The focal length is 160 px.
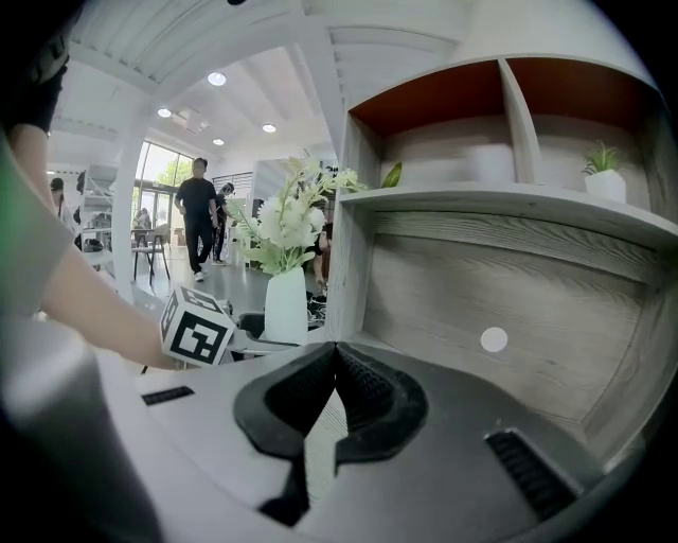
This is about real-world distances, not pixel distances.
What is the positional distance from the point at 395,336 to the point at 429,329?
89 mm

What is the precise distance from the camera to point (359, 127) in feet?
0.950

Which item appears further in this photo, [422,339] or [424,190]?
[422,339]

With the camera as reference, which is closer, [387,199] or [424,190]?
[424,190]

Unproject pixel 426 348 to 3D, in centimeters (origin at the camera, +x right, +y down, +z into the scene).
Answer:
(19.1, 17.6, 30.5)

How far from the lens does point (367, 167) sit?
0.329 meters

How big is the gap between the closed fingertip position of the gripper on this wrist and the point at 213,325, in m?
0.140

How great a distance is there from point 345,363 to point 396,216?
32.4cm

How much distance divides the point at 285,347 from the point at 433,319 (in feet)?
0.939

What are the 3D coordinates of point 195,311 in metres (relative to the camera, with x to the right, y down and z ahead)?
(-0.160, 0.048, 0.139)

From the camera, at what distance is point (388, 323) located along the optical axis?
376 millimetres

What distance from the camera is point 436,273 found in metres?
0.288

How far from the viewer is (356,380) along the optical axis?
0.081 metres

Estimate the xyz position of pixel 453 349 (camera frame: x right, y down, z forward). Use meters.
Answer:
(0.231, 0.164, 0.262)

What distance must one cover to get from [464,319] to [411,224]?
0.715 feet

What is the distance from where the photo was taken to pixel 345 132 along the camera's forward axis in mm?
275

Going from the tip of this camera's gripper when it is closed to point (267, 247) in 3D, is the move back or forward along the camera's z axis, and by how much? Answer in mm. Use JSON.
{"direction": "forward", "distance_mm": 101}

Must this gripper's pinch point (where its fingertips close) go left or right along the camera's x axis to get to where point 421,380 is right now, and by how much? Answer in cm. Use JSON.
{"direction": "right", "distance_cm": 4.4}

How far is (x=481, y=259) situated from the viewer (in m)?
0.225

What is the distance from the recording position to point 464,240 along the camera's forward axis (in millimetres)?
240

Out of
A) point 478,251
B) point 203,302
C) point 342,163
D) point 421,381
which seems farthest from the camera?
point 342,163

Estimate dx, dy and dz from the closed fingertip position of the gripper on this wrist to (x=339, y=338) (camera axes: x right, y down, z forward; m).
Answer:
(0.007, 0.126, 0.280)

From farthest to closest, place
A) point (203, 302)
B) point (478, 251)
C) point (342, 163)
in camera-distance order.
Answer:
point (342, 163) > point (478, 251) > point (203, 302)

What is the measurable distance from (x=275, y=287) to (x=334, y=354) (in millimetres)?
156

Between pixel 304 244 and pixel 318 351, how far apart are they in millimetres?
160

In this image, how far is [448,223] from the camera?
25.6 centimetres

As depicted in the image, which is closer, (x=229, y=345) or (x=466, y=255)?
(x=229, y=345)
